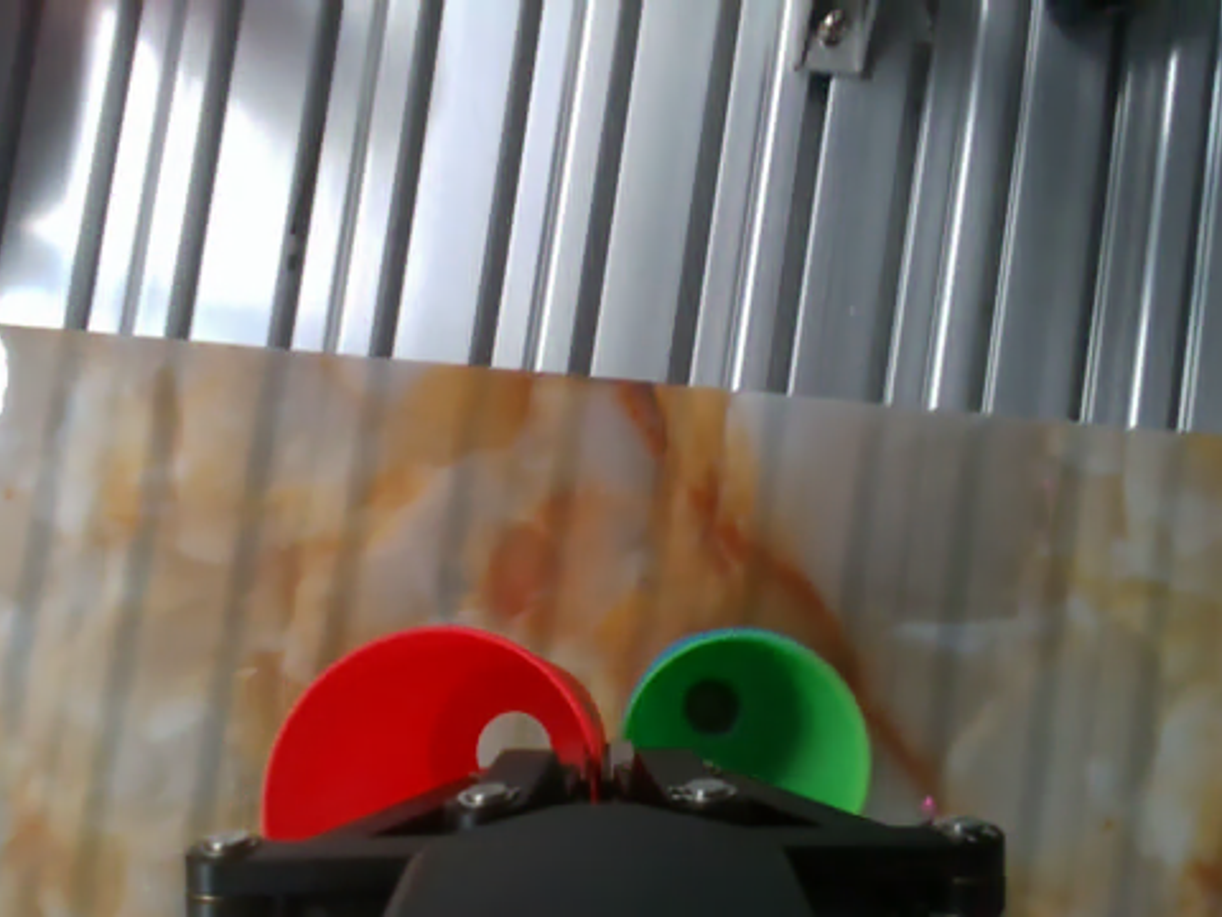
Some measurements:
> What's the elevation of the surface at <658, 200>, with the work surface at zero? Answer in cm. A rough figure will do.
~0 centimetres.
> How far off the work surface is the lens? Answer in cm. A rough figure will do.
~45 centimetres.
